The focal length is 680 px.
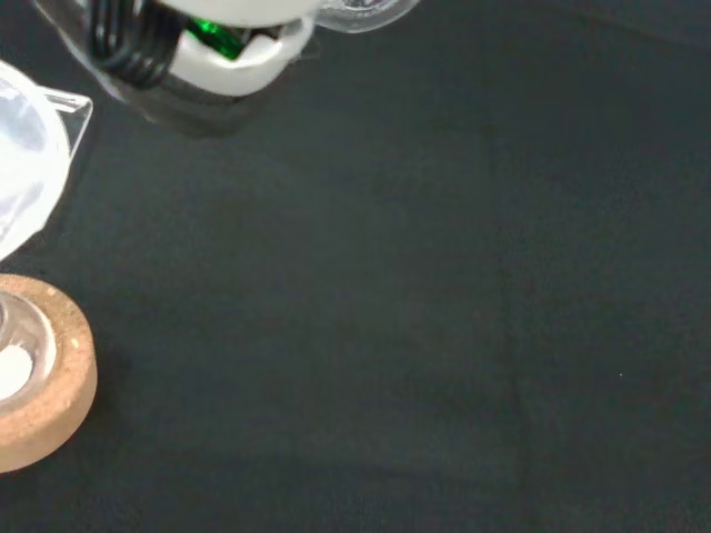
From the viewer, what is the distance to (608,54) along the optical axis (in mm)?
556

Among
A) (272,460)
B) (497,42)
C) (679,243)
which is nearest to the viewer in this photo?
(272,460)

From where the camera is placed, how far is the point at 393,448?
1.082ft

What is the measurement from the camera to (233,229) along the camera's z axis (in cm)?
38.0

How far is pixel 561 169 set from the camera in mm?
468

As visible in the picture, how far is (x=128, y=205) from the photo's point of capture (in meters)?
0.372

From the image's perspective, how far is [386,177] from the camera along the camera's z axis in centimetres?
42.7

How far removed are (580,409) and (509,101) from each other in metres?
0.236

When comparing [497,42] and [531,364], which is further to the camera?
[497,42]

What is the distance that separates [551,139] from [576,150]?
0.019 m

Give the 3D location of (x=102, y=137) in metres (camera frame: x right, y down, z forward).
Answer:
(-0.147, -0.075, 0.394)

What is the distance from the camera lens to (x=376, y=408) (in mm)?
339

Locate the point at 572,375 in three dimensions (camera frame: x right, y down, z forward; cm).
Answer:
(11.8, 6.0, 37.7)

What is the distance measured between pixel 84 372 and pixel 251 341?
8.4 cm

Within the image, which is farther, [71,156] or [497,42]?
[497,42]

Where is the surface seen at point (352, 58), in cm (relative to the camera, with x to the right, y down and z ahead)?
(-0.4, -14.9, 48.3)

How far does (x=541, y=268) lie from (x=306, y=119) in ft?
0.579

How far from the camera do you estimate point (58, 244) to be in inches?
13.77

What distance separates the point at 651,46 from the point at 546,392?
0.361 meters

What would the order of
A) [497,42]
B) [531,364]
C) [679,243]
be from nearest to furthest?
[531,364] → [679,243] → [497,42]

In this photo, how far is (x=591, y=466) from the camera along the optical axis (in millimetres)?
349

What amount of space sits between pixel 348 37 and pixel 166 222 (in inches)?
8.35
